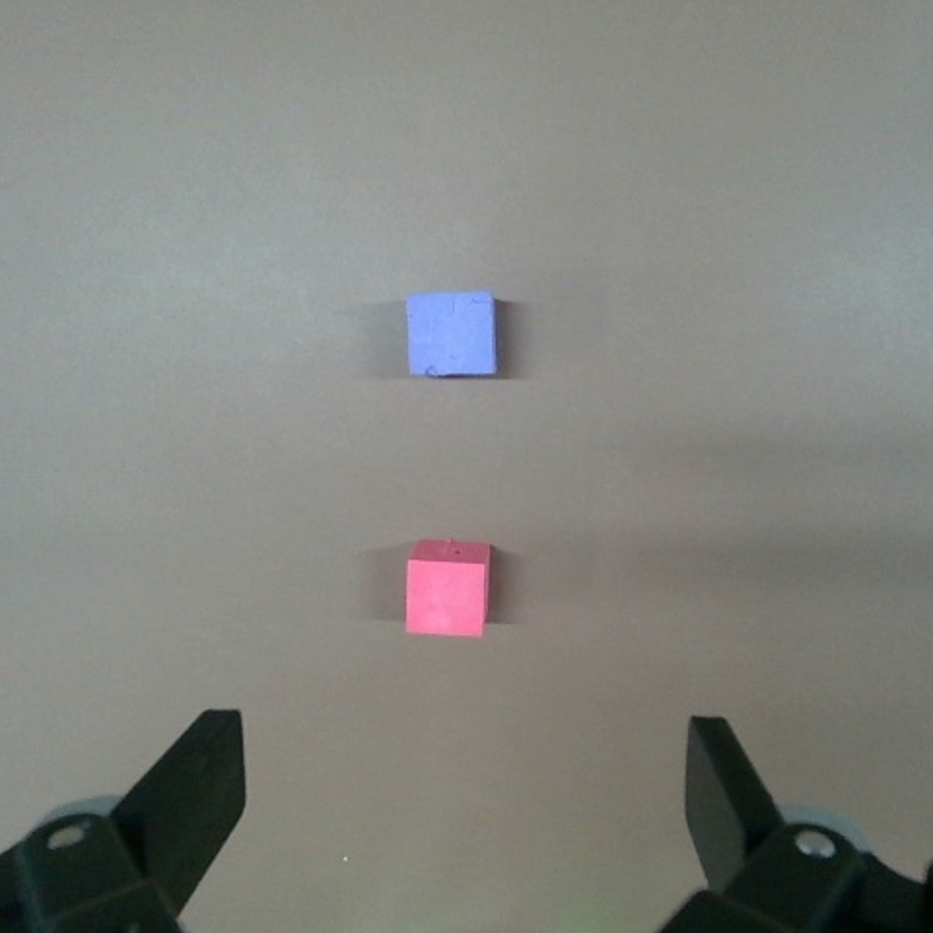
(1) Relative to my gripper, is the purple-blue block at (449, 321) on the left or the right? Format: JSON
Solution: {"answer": "left"}
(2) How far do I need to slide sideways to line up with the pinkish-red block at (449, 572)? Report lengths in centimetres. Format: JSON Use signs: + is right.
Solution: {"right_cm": -3.9}
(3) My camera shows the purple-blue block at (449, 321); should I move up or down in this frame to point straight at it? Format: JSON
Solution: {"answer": "up"}
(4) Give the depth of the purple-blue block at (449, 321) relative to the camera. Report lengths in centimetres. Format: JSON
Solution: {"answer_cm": 54.4}
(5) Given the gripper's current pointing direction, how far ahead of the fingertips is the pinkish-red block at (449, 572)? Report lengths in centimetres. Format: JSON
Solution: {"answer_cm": 40.8}
